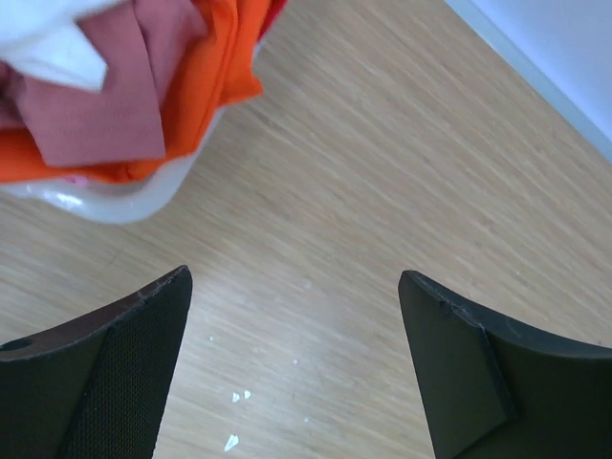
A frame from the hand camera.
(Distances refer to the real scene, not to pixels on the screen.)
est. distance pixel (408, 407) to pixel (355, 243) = 0.186 m
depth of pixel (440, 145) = 0.388 m
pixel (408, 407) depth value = 0.391 m
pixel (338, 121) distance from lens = 0.352 m
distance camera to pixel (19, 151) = 0.181 m
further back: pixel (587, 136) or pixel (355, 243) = pixel (587, 136)
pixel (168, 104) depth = 0.189 m
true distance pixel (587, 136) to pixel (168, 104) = 0.493 m
